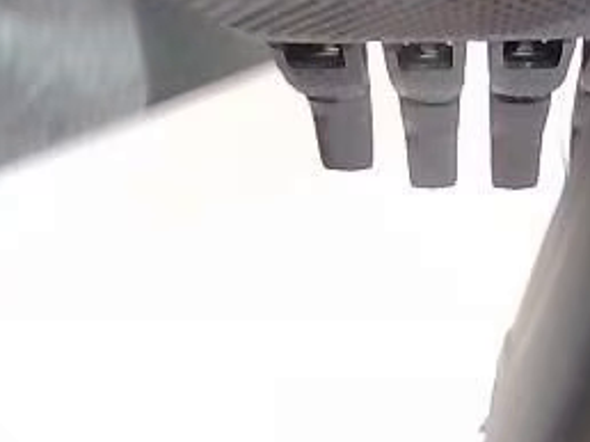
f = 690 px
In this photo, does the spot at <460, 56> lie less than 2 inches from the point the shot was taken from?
no
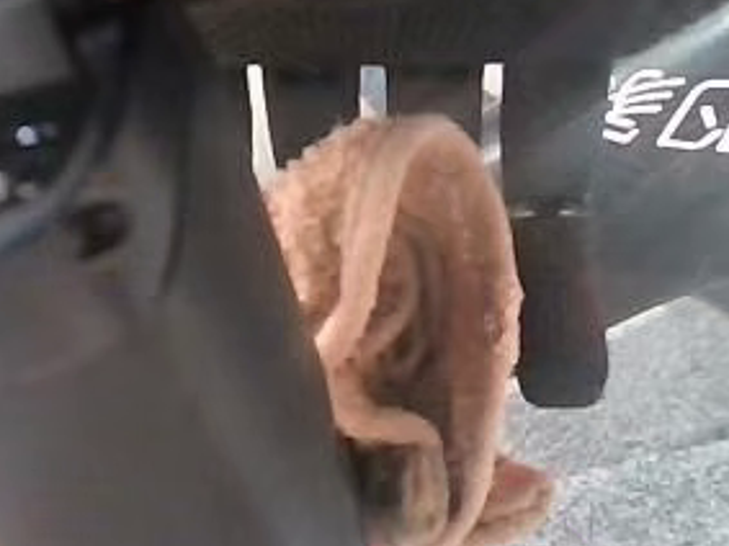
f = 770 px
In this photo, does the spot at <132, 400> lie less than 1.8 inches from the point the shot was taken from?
no
